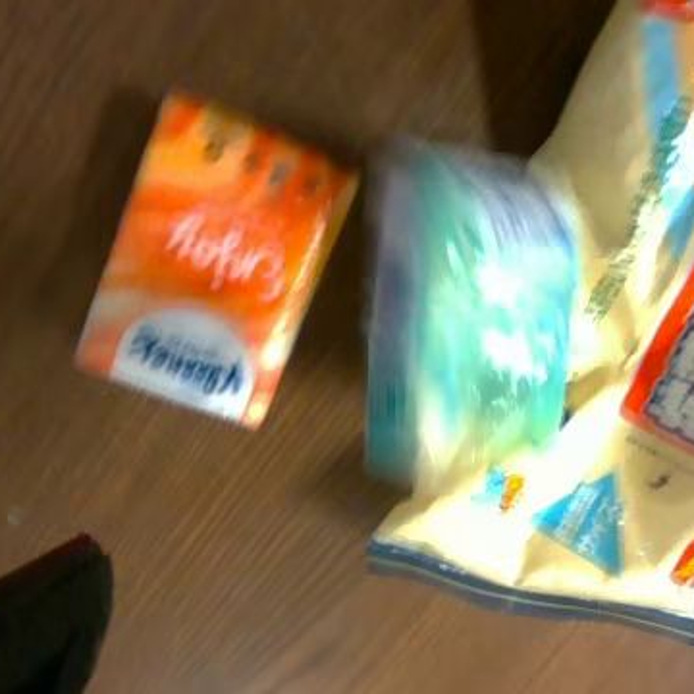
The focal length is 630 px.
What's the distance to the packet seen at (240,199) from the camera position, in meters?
~0.163 m.

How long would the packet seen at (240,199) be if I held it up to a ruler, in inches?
~3.0 in.

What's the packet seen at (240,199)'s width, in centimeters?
~5.1 cm.

